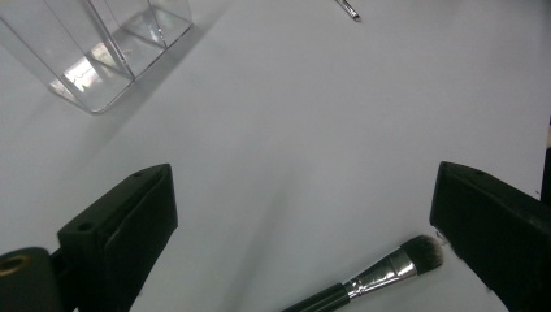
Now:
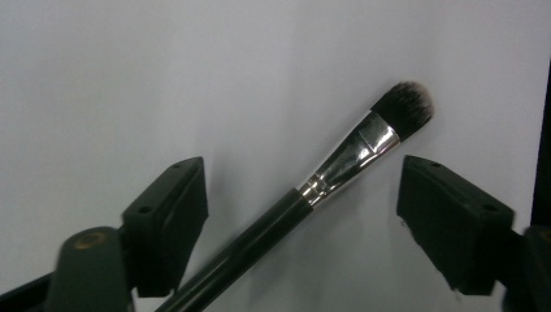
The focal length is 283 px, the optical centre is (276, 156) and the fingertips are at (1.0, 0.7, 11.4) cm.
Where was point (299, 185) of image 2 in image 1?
[343, 281]
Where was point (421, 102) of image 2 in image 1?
[435, 251]
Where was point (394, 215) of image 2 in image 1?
out of view
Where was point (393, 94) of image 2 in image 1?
[416, 240]
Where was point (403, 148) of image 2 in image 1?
[419, 281]
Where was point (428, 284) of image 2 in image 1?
out of view
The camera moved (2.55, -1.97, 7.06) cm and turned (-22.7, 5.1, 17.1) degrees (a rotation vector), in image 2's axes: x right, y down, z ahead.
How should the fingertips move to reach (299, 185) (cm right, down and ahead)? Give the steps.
Same point in image 1: (343, 281)
Lens distortion: small
Corrected for the turn = (343, 281) rotated by (22.7, -5.1, -17.1) degrees = (328, 143)
Shift in y = 143 - 185 = -42 px
Pixels from centre = 143 - 156 = -13 px
Depth = (focal length * move down - pixels from centre * move ahead) / shift = (283 * (-1.97) - (-13) * 7.06) / (-42) = (-557.51 - (-91.78)) / (-42) = -465.73 / (-42) = 11.1 cm
Right of the camera = (x - centre x) * depth / focal length = (299 - 276) * 11.1 / 283 = 0.9 cm
Down from the camera = (y - centre y) * depth / focal length = (185 - 156) * 11.1 / 283 = 1.1 cm
From the fingertips = (right, down, depth) - fingertips = (0.9, 1.1, 11.1) - (1.0, 0.7, 11.4) = (-0.1, 0.4, -0.3) cm
Between the fingers? yes
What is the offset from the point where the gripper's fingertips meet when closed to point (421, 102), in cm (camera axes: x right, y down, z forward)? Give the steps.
Same point in image 1: (435, 251)
Lens distortion: small, but there's too little parallax to triangulate reliably
Depth ~ 12.0 cm
Right of the camera = (x - centre x) * depth / focal length = (421 - 276) * 12.0 / 283 = 6.1 cm
Down from the camera = (y - centre y) * depth / focal length = (102 - 156) * 12.0 / 283 = -2.3 cm
From the fingertips = (right, down, depth) - fingertips = (6.1, -2.3, 12.0) - (1.0, 0.7, 11.4) = (5.1, -3.0, 0.6) cm
Between the fingers? no
